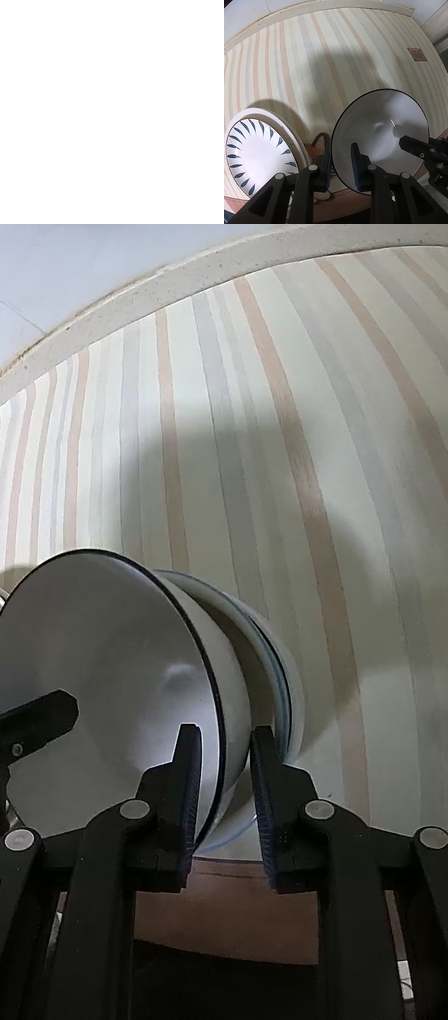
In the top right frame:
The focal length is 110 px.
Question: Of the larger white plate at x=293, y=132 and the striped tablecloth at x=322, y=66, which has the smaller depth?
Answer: the larger white plate

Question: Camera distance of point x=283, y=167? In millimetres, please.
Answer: 174mm

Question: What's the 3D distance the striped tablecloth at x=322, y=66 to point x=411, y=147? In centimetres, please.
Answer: 22.4cm

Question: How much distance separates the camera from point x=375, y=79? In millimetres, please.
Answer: 233mm

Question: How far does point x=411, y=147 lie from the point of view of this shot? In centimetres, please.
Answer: 9.7cm

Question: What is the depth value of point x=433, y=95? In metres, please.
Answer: 0.239m

